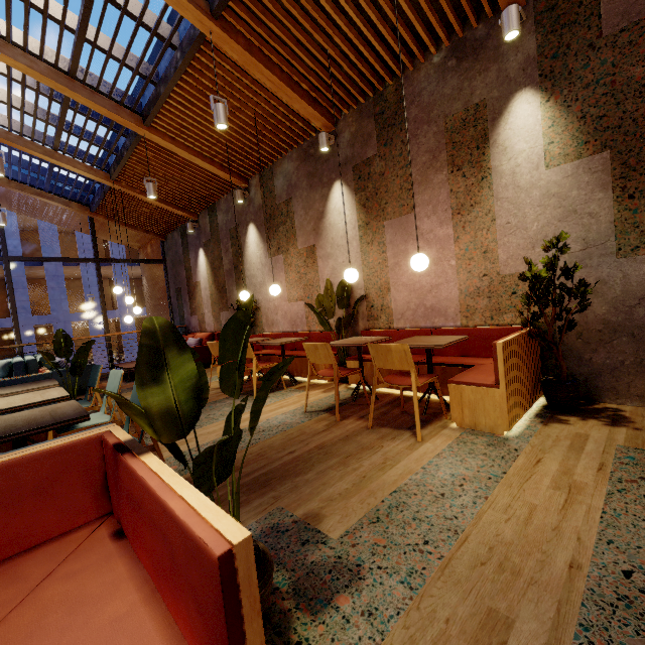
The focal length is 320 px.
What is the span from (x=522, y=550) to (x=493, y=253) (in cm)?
311

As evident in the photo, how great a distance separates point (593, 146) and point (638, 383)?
227 cm

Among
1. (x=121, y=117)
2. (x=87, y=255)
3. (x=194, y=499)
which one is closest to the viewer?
(x=194, y=499)

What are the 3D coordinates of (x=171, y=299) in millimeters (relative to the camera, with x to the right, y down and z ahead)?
(-5249, -790, 11234)

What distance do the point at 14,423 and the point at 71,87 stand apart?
5685mm

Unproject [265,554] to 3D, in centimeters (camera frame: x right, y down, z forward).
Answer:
(-24, 97, 134)

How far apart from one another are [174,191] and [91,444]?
8.13 metres

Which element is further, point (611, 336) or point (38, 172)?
point (38, 172)

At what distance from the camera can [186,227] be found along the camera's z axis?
9688mm

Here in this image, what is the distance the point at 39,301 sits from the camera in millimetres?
27000

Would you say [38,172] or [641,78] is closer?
[641,78]

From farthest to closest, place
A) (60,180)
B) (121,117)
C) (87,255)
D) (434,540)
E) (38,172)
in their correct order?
1. (87,255)
2. (60,180)
3. (38,172)
4. (121,117)
5. (434,540)

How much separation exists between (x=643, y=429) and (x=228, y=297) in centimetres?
781

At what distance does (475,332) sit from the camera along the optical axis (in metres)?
3.91

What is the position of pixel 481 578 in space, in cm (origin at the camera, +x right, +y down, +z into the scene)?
(69, 112, 141)

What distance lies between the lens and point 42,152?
22.4 feet

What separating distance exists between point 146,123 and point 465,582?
7306 mm

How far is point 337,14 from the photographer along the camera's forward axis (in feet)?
12.1

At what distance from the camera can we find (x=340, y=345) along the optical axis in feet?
13.3

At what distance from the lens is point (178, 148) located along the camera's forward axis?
6141mm

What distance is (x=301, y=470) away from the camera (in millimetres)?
2531

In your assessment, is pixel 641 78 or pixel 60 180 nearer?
pixel 641 78

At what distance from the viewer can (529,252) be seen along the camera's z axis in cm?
351
